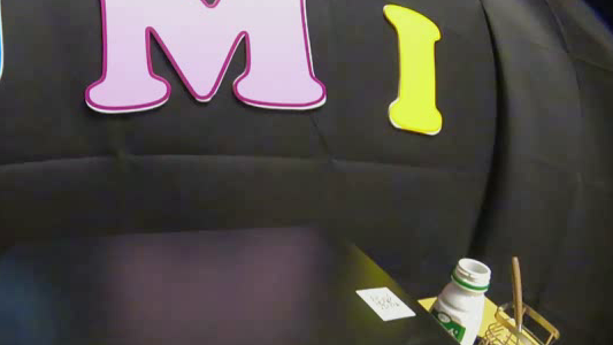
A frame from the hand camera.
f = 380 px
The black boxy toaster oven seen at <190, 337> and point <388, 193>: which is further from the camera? point <388, 193>
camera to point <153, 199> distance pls roughly 20.0 in
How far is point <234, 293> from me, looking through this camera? roughly 8.8 in
